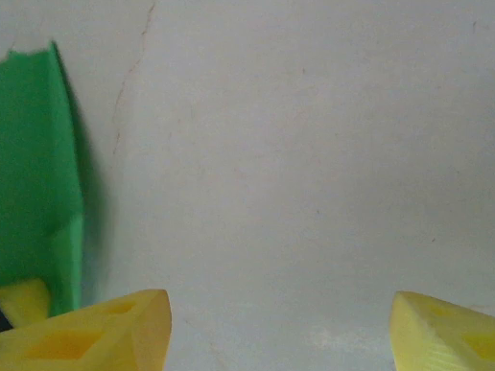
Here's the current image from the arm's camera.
Question: What's the remaining forward stroke to the green paper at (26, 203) in cm?
Answer: 11.4 cm.

Question: how much do we shift the wrist sideways to center the fingers on the green paper
I need it in cm.
Answer: Left by 14.6 cm.

